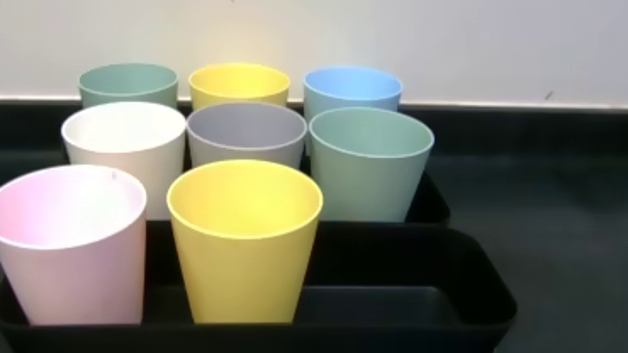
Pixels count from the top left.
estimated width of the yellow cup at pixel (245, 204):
7 centimeters
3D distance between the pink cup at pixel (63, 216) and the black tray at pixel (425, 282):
23 centimeters
